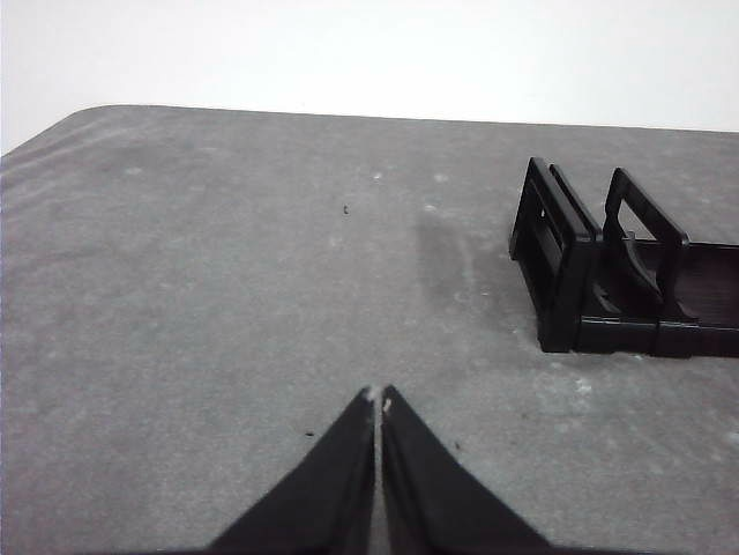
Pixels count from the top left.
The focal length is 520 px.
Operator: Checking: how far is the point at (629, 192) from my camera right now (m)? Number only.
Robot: 0.352
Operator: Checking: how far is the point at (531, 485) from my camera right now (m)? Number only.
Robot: 0.238
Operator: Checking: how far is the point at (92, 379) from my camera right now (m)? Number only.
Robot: 0.280
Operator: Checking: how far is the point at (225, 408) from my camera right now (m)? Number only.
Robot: 0.268
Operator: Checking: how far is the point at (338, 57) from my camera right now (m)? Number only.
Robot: 0.670
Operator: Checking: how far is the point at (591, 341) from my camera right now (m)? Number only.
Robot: 0.314
